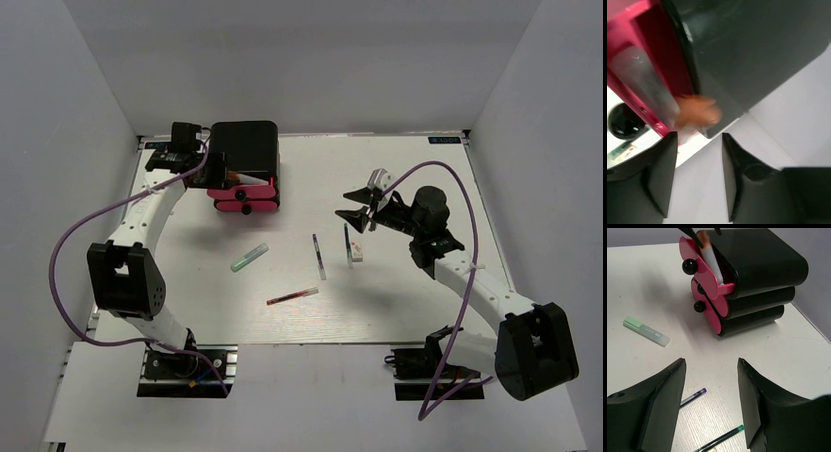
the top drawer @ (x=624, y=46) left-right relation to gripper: Left
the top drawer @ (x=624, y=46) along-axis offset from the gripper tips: 1.9 centimetres
